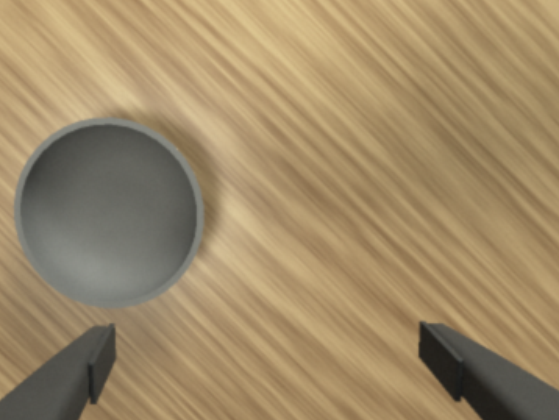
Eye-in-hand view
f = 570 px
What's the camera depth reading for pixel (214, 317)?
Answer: About 284 mm.
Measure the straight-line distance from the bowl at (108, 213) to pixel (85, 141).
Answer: 37 mm
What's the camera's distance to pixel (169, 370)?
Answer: 288 mm.
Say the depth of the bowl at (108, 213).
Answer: The depth is 270 mm.
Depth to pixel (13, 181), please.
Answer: Pixel (13, 181) sits about 270 mm away.
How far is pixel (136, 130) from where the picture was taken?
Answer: About 244 mm.
